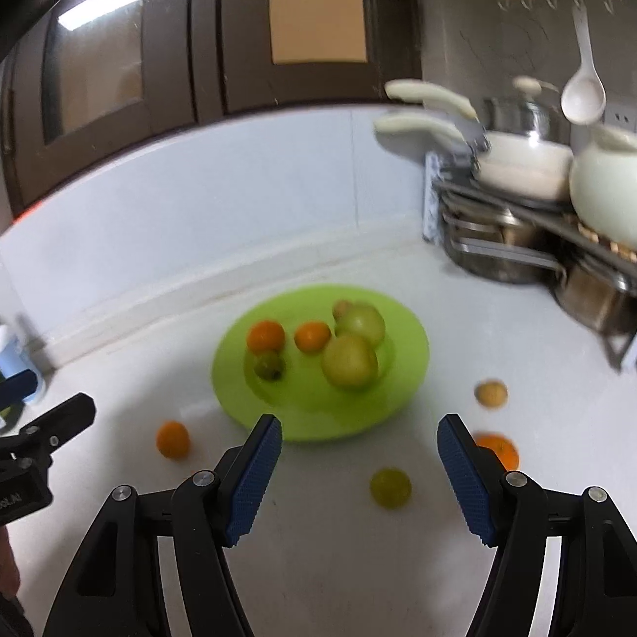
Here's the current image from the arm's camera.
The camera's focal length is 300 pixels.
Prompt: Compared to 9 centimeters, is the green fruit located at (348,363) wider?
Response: no

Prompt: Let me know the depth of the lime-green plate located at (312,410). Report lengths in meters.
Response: Maybe 0.256 meters.

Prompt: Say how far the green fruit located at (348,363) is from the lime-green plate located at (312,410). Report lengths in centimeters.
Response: 5.3 centimeters

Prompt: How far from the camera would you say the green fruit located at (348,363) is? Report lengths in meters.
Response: 0.250 meters or so.

